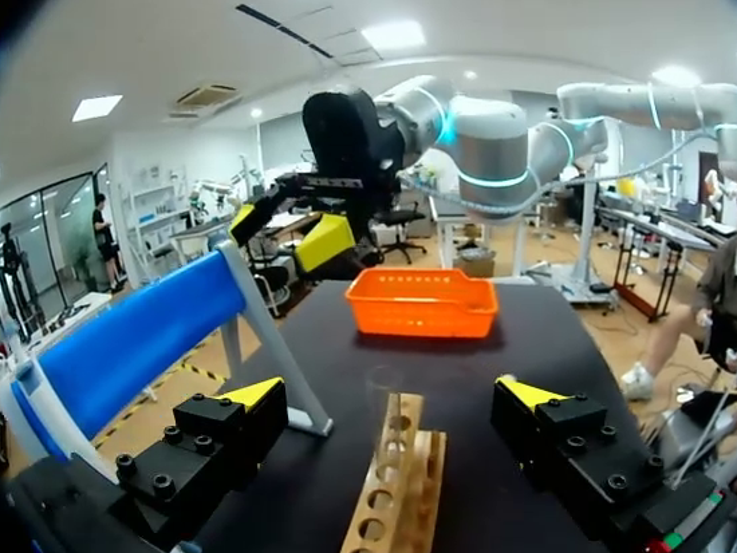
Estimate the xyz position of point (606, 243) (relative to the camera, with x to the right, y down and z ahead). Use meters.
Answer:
(3.584, -0.523, 3.184)

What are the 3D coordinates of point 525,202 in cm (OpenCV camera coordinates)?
(21.5, -10.3, 34.0)

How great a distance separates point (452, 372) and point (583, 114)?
579 millimetres

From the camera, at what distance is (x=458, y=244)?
3.01 metres

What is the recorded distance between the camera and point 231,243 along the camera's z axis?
0.28 m

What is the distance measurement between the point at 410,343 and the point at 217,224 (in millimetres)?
3076

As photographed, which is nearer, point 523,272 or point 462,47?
point 523,272

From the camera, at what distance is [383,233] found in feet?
12.19

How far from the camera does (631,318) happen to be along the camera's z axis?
151.9 cm

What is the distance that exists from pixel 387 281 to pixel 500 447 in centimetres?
44.8

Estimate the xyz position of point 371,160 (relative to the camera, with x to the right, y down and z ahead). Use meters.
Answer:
(0.002, -0.104, 0.239)

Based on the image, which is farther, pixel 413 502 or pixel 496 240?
pixel 496 240

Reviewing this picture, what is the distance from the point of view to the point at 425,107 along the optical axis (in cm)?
29.4

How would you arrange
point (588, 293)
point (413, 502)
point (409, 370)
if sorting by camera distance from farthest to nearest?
point (588, 293) > point (409, 370) > point (413, 502)

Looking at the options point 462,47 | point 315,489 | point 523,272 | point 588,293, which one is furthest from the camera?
point 462,47

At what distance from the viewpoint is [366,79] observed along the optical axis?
11.940ft

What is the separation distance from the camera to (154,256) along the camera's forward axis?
10.652ft

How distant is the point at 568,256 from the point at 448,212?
2179 mm

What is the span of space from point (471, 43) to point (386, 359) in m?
3.66

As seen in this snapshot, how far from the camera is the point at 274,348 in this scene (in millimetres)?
305

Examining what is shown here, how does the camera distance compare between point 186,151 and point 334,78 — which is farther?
point 186,151

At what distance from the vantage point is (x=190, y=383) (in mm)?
1522

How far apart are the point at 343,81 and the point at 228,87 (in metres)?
1.70
